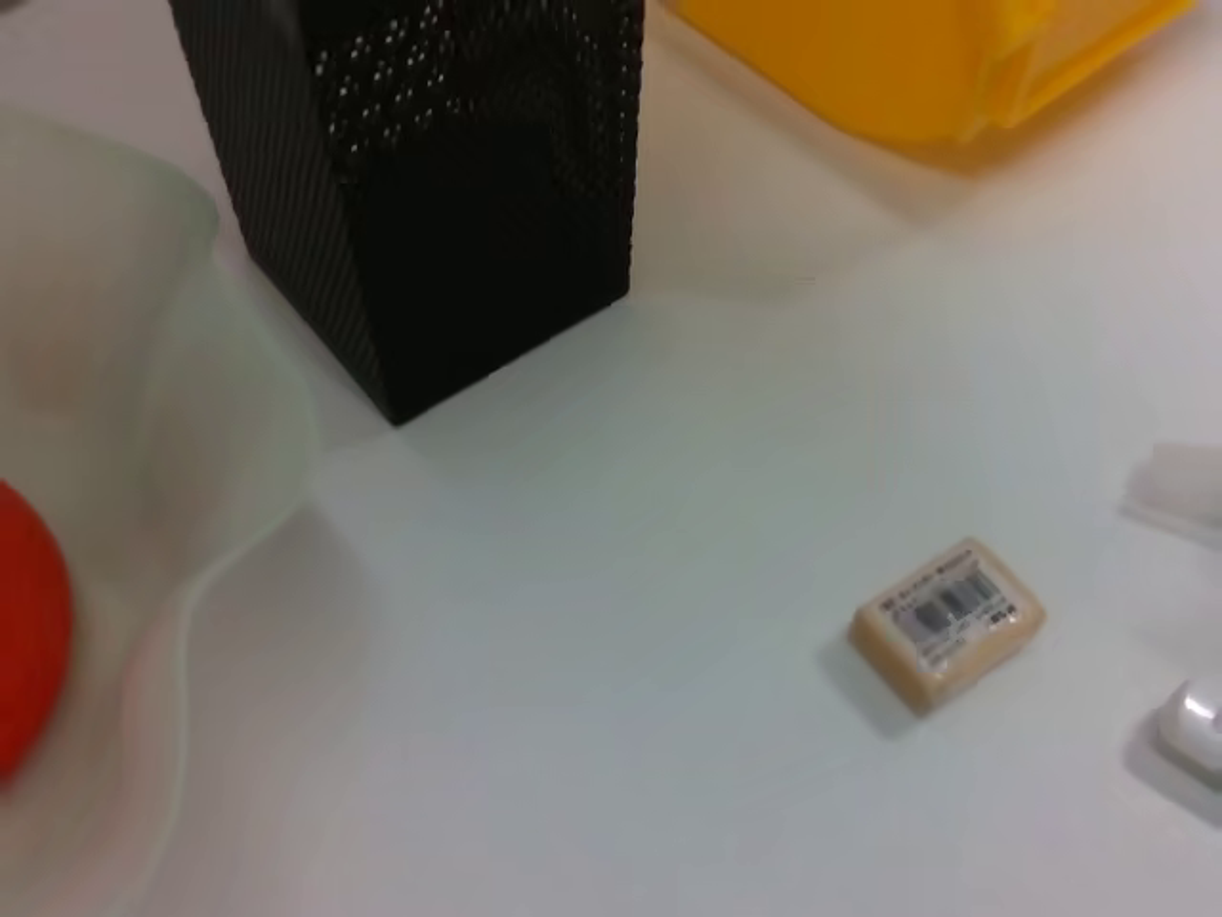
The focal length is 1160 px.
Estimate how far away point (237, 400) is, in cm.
23.2
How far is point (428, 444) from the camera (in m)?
0.278
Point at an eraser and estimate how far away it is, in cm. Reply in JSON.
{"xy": [949, 619], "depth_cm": 23.9}
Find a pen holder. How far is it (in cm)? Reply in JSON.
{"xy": [442, 172], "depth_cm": 23.1}
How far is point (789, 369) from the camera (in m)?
0.293
